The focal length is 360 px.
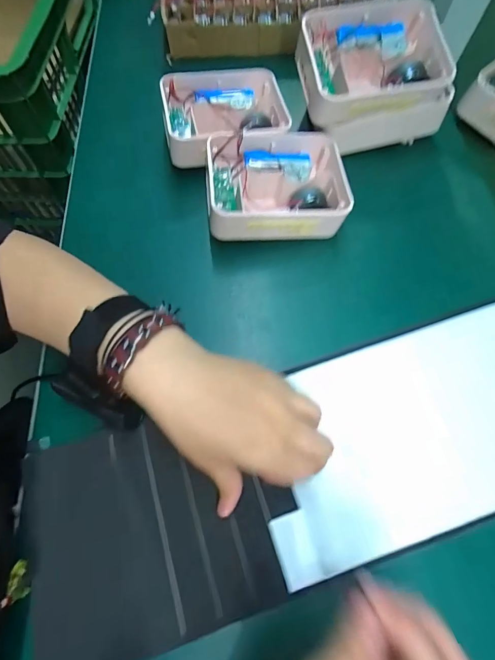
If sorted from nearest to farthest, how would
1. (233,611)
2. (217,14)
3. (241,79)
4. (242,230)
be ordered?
(233,611)
(242,230)
(241,79)
(217,14)

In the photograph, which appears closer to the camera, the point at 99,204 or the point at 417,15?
the point at 417,15

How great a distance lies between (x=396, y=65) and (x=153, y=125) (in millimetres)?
285

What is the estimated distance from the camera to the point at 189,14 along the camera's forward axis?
1.317ft

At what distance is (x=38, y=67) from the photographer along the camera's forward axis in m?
0.349

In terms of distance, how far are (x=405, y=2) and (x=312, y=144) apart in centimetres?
15.2

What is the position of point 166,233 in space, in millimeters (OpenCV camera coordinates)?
(-147, -176, 618)

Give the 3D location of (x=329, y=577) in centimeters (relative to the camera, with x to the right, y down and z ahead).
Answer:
(5.2, 16.0, 27.1)

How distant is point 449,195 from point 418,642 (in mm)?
375

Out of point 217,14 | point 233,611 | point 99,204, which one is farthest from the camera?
point 99,204

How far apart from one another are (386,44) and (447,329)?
0.266 m

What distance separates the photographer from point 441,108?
1.110 ft

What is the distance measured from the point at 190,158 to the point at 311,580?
1.188 ft

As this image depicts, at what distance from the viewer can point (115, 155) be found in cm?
48.0

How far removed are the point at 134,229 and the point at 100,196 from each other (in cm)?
8.0

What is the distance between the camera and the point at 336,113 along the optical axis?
1.076 feet

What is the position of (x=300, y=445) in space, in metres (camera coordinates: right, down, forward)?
(0.032, 0.069, 0.244)

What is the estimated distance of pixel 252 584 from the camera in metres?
0.271

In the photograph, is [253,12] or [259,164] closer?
[259,164]

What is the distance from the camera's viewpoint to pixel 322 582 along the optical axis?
270 mm

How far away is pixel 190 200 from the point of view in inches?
22.36

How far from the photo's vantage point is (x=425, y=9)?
322 mm

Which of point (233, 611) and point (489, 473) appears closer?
point (233, 611)
